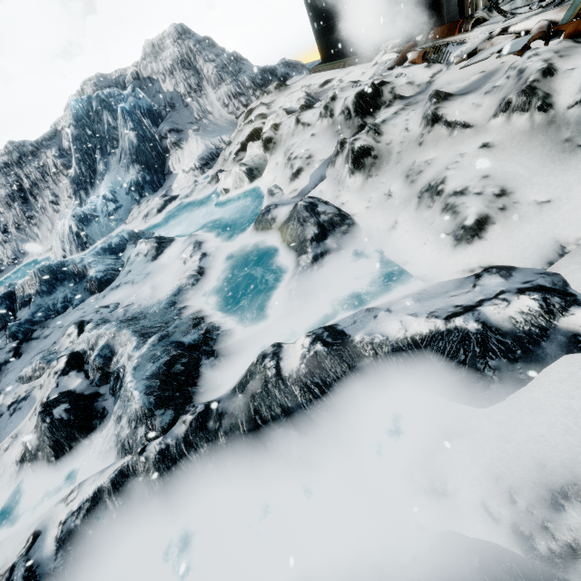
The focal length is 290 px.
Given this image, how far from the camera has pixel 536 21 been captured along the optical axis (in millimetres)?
5234

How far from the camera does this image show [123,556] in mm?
3078

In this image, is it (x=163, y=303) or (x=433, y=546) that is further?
(x=163, y=303)

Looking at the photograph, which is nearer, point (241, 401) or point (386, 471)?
point (386, 471)

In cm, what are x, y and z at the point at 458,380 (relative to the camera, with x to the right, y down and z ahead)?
(160, 86, 275)

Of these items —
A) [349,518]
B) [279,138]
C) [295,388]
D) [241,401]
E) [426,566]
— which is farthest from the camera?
[279,138]

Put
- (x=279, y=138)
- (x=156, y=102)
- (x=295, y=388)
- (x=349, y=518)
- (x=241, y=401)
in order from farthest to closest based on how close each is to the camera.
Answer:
(x=156, y=102)
(x=279, y=138)
(x=241, y=401)
(x=295, y=388)
(x=349, y=518)

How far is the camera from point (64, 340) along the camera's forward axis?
21.0 ft

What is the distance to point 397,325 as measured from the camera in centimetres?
323

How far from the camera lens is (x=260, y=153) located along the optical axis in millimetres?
9672

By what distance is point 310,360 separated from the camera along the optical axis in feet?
10.6

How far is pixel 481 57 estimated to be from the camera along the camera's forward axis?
17.7 feet

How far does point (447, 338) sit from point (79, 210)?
15369 mm

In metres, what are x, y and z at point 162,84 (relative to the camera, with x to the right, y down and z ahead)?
(-7.43, -11.89, 16.80)

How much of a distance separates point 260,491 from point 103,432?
2754mm

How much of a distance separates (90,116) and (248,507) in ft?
67.7

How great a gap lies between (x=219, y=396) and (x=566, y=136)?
527cm

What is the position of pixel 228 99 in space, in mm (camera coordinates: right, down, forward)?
(-3328, -10227, 15547)

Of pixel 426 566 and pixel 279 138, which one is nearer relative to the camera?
pixel 426 566

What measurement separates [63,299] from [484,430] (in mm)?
9972

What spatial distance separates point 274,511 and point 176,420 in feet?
5.10

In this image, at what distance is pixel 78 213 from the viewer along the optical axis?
1279 cm

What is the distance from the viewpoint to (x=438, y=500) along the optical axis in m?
2.30
